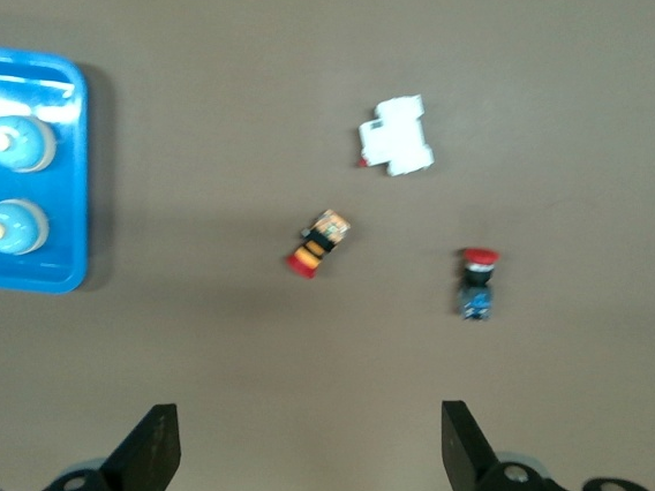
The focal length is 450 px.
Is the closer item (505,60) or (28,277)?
(505,60)

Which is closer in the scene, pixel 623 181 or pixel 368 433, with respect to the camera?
pixel 623 181

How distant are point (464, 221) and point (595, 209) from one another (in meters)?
0.15

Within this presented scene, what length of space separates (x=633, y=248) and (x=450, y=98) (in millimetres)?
280

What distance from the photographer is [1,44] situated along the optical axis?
0.50 m

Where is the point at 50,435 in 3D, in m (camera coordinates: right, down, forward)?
(-0.367, 0.251, 0.593)

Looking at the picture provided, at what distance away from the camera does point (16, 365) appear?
1.893ft

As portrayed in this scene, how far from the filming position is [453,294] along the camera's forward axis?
533mm

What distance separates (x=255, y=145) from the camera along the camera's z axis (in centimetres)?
51.1

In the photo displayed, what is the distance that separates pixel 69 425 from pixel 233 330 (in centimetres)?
26.2

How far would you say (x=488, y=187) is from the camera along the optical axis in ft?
1.66

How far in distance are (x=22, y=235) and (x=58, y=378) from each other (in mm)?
194

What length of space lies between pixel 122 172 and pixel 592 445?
2.218 ft

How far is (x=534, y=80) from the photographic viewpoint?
0.48 m

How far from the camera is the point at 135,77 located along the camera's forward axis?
50.3cm

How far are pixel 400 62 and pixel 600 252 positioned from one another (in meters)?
0.32

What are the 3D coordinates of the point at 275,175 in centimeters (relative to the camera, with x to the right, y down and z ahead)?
(-6.0, -8.0, 51.6)

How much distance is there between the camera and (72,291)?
0.52 m

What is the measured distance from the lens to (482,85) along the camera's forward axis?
48.7 centimetres

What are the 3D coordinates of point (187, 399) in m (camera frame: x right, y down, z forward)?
(-0.180, 0.198, 0.575)

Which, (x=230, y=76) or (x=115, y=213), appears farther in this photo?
(x=115, y=213)

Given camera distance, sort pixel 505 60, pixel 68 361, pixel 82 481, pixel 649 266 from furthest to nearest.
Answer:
1. pixel 68 361
2. pixel 649 266
3. pixel 505 60
4. pixel 82 481

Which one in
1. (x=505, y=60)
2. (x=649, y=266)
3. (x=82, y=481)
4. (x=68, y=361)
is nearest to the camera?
(x=82, y=481)
